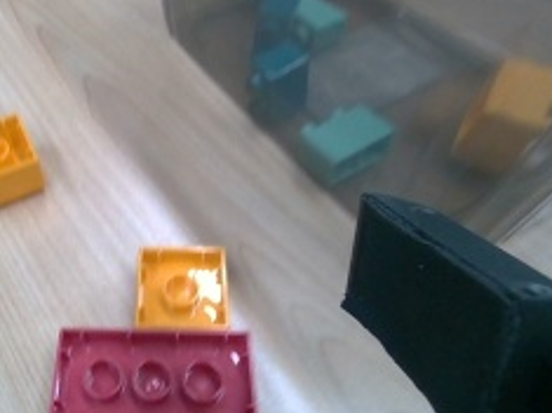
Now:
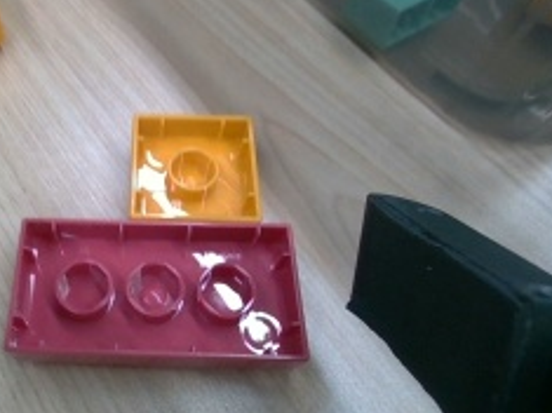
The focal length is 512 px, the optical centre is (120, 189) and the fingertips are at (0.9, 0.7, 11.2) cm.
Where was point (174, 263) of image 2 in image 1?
[167, 361]
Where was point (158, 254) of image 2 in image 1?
[155, 353]
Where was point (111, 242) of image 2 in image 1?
[123, 345]
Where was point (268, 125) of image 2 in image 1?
[243, 248]
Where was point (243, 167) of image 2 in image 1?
[217, 286]
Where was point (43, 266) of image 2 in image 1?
[75, 362]
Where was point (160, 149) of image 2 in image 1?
[158, 273]
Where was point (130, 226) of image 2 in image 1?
[135, 333]
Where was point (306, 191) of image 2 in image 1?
[270, 301]
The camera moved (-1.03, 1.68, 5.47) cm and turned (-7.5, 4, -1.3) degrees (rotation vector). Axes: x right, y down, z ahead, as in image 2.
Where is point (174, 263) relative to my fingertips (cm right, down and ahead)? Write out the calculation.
In image 1: (167, 361)
Lens distortion: small
Corrected for the turn = (167, 361) rotated by (7.5, -4, 1.3) degrees = (127, 289)
Shift in x = 127 - 174 = -47 px
Pixels from centre = 127 - 120 = 7 px
Depth = (focal length × move right - pixels from centre × move ahead) / shift = (512 × (-1.03) - 7 × 5.47) / (-47) = (-527.36 - 38.29) / (-47) = -565.65 / (-47) = 12.0 cm
Right of the camera = (x - centre x) × depth / focal length = (174 - 120) × 12.0 / 512 = 1.3 cm
Down from the camera = (y - centre y) × depth / focal length = (263 - 189) × 12.0 / 512 = 1.7 cm
From the fingertips = (right, down, depth) - fingertips = (1.3, 1.7, 12.0) - (0.9, 0.7, 11.2) = (0.4, 1.0, 0.8) cm
Between the fingers? maybe
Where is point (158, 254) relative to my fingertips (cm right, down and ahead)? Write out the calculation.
In image 1: (155, 353)
Lens distortion: small
Corrected for the turn = (155, 353) rotated by (7.5, -4, 1.3) degrees = (116, 282)
Shift in x = 116 - 158 = -42 px
Pixels from centre = 116 - 120 = -4 px
Depth = (focal length × move right - pixels from centre × move ahead) / shift = (512 × (-1.03) - (-4) × 5.47) / (-42) = (-527.36 - (-21.88)) / (-42) = -505.48 / (-42) = 12.0 cm
Right of the camera = (x - centre x) × depth / focal length = (158 - 120) × 12.0 / 512 = 0.9 cm
Down from the camera = (y - centre y) × depth / focal length = (254 - 189) × 12.0 / 512 = 1.5 cm
From the fingertips = (right, down, depth) - fingertips = (0.9, 1.5, 12.0) - (0.9, 0.7, 11.2) = (0.0, 0.8, 0.8) cm
Between the fingers? maybe
